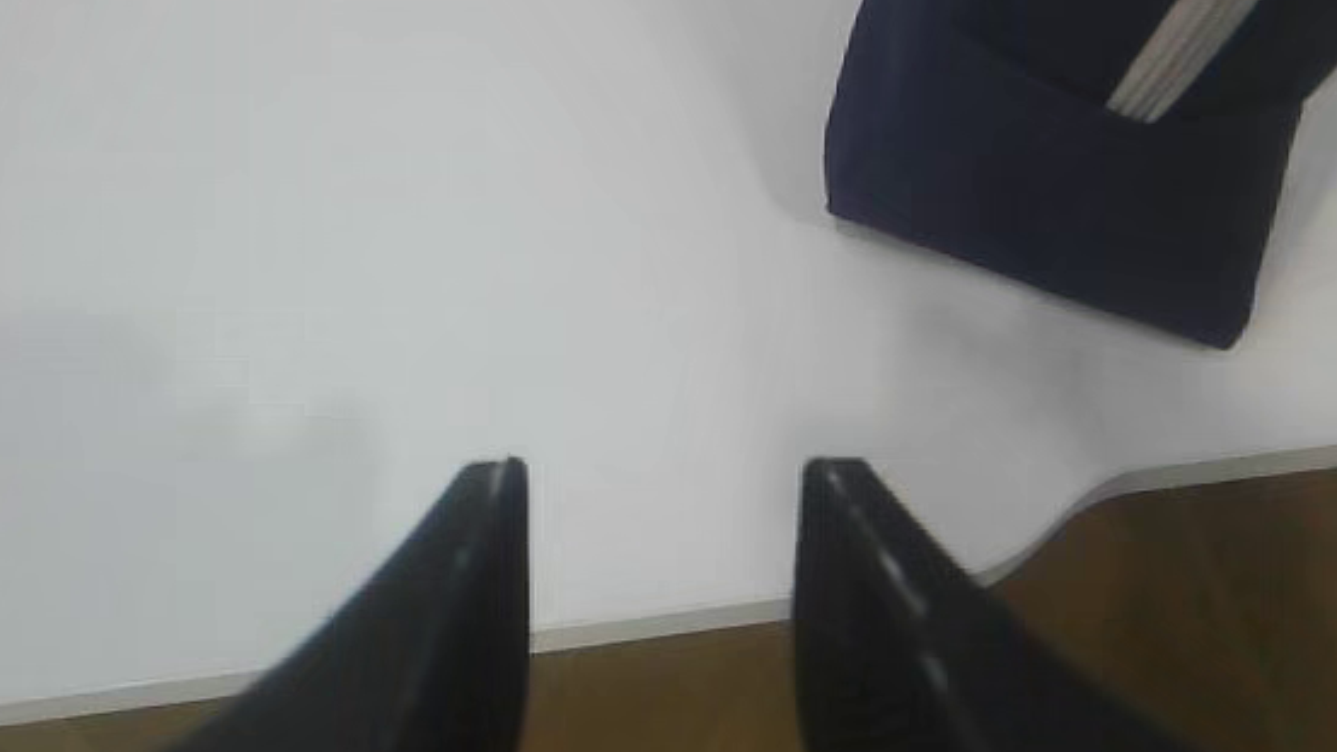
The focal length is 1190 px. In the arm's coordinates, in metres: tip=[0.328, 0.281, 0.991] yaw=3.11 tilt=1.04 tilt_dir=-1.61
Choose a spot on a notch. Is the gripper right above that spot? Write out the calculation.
Notch: at (1074, 516)
Going straight down, the gripper lands: below the picture
Error right in the picture ≈ 0.127 m
Error up in the picture ≈ 0.102 m
Picture right, in the arm's axes = (cos(yaw), sin(yaw)) = (cos(3.11), sin(3.11)) = (-1.000, 0.032)
Picture up, in the arm's axes = (-sin(yaw), cos(yaw)) = (-0.032, -1.000)
Move = error right × picture right + error up × picture up = 0.127 × (-1.000, 0.032) + 0.102 × (-0.032, -1.000) = (-0.130, -0.098) m
New position = tip + move = (0.328, 0.281) + (-0.130, -0.098) = (0.198, 0.183) m
Length of the move = √((-0.130)² + (-0.098)²) = 0.163 m
Lined up (within 0.02 m)? 0.163 ≥ 0.02, so no
